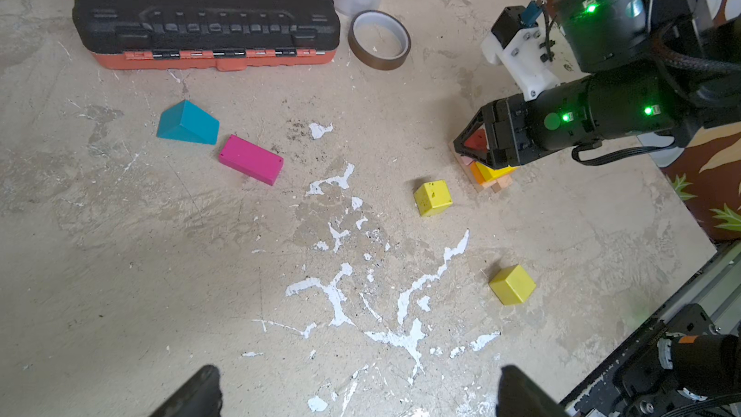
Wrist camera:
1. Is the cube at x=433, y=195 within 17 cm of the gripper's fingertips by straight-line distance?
no
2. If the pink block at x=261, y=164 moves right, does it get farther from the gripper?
no
